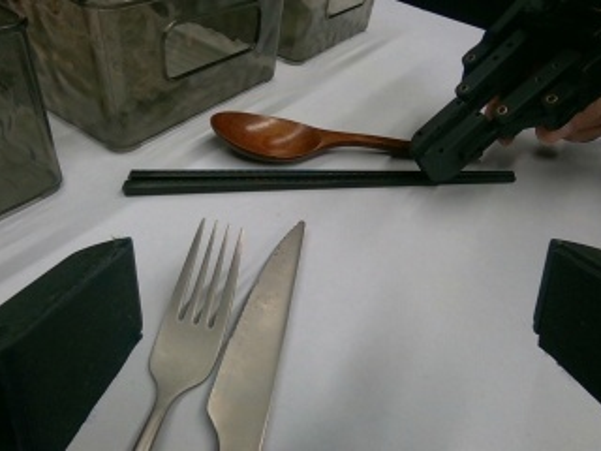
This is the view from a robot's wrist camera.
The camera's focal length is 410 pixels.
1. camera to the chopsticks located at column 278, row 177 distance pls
22.7 cm.
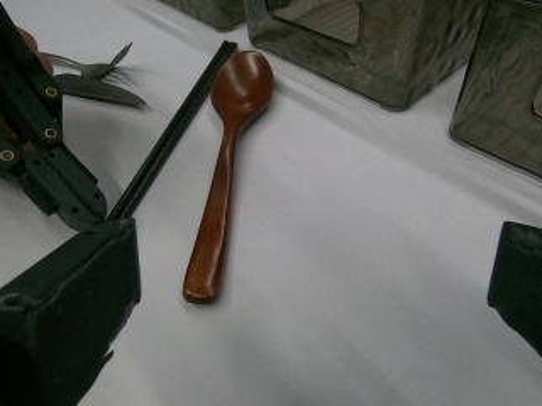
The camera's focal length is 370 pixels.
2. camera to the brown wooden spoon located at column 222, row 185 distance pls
18.8 cm.
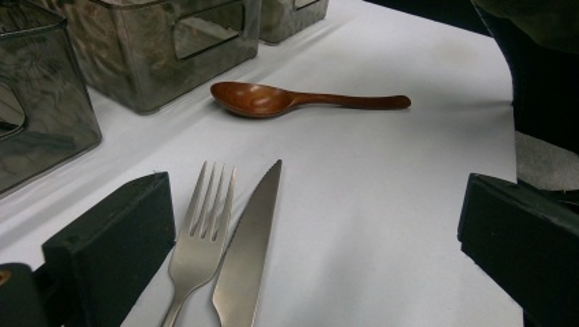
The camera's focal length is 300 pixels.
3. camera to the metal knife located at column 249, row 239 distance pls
15.7 cm.
